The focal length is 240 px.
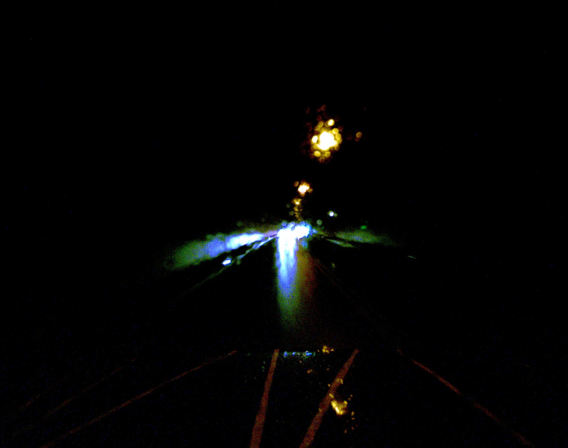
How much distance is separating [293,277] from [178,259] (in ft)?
13.1

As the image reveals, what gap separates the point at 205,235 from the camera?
37.4 ft

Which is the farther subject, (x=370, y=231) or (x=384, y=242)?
(x=370, y=231)

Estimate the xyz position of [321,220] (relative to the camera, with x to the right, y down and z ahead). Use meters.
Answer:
(7.61, -0.65, 48.95)

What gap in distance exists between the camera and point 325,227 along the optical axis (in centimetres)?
4177

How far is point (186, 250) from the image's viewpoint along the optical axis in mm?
8934

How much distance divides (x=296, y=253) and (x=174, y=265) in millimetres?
9092

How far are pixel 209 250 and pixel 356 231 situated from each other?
14699 millimetres

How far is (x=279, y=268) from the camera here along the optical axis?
9860 mm

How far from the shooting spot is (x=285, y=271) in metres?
9.16

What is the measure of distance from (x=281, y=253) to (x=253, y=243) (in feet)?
30.9

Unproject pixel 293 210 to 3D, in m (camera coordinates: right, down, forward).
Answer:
(1.87, -2.60, 45.85)

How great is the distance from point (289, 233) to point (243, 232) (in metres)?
22.0

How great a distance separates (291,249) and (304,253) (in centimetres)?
301

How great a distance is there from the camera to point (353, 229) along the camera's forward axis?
23071mm

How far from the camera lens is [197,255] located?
9.90m

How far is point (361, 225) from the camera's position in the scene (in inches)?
816

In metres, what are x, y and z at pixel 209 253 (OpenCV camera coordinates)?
(-3.61, 1.42, 11.39)

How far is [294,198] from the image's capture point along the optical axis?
2692cm
